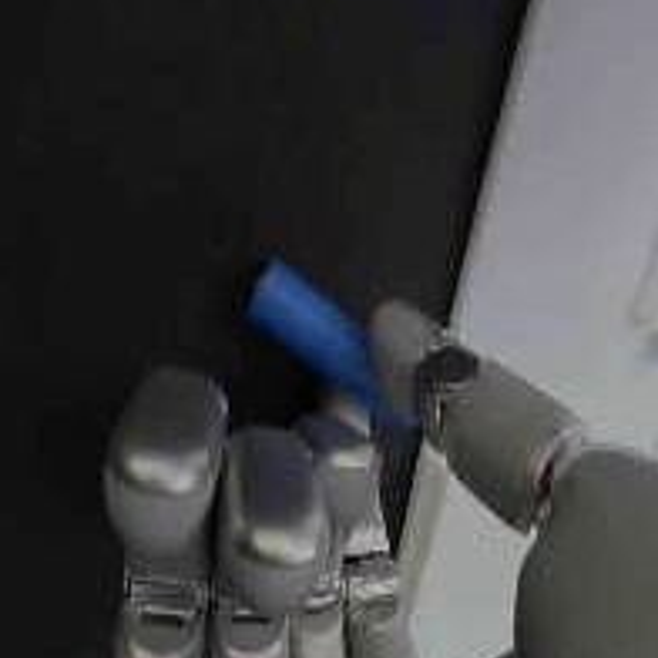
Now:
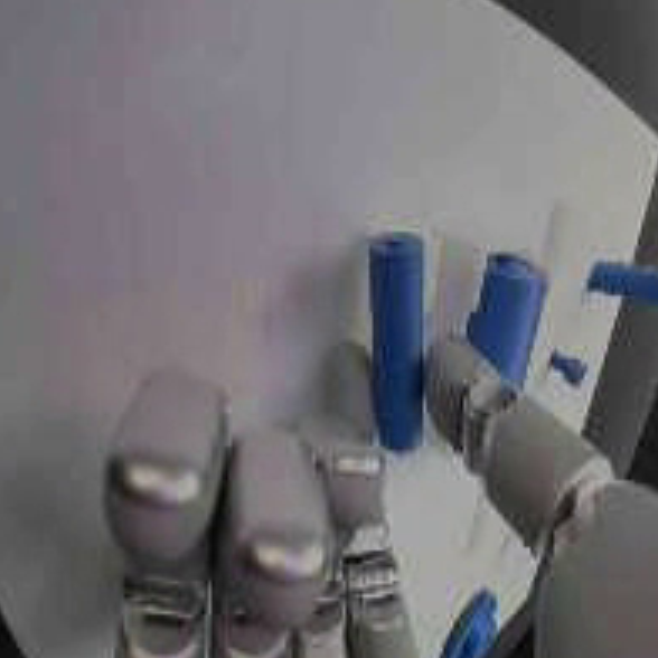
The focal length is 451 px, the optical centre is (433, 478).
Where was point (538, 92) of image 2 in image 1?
out of view
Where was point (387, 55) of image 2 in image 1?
out of view
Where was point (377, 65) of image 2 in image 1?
out of view
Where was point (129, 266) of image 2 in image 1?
[608, 125]
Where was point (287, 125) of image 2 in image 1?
out of view
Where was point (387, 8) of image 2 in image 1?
out of view
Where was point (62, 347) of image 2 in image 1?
[569, 145]
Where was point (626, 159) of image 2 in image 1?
out of view
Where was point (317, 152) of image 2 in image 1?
out of view
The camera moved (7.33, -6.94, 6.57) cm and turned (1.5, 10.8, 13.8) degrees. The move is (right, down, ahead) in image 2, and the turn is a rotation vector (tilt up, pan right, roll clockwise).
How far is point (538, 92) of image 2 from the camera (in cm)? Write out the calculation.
Same point in image 1: out of view, so can't triangulate
Estimated depth: about 14.8 cm
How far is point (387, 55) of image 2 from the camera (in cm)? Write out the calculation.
Same point in image 1: out of view, so can't triangulate
Estimated depth: about 9.9 cm
